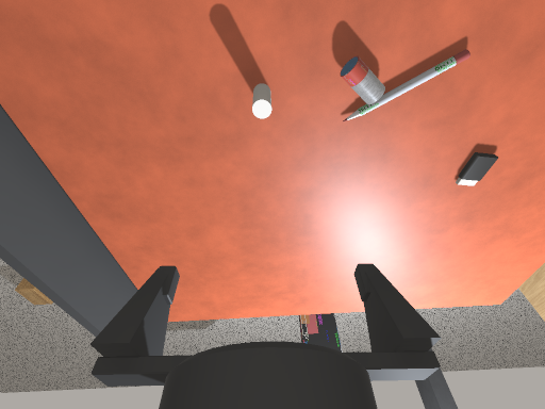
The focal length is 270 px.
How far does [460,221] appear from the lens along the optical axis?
49.1 centimetres

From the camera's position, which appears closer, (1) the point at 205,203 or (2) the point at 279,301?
(1) the point at 205,203

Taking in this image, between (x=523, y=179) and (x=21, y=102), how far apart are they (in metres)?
0.722

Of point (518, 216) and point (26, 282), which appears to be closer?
point (518, 216)

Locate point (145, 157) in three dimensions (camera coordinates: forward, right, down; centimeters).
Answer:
(38.3, -18.2, -6.8)

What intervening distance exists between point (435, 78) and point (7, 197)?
563mm

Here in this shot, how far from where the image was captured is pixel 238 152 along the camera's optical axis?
0.383 m

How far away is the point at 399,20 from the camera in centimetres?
28.2

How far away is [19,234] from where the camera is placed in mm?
364

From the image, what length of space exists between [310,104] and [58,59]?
0.956ft

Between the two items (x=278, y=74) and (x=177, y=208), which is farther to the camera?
(x=177, y=208)

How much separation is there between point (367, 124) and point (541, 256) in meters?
0.541

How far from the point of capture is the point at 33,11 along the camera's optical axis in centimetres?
26.8

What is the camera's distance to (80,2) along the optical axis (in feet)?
0.868

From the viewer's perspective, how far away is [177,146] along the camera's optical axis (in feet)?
1.225

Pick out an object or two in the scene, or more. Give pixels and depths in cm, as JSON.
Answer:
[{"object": "battery", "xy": [362, 80], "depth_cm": 29.6}, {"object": "plug", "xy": [476, 168], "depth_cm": 39.9}, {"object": "cylinder", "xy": [262, 101], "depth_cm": 28.4}, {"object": "pen", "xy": [412, 83], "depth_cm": 31.6}]

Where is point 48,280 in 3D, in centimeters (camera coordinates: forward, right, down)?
(40.5, -33.9, 11.5)

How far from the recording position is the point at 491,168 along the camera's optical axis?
414mm
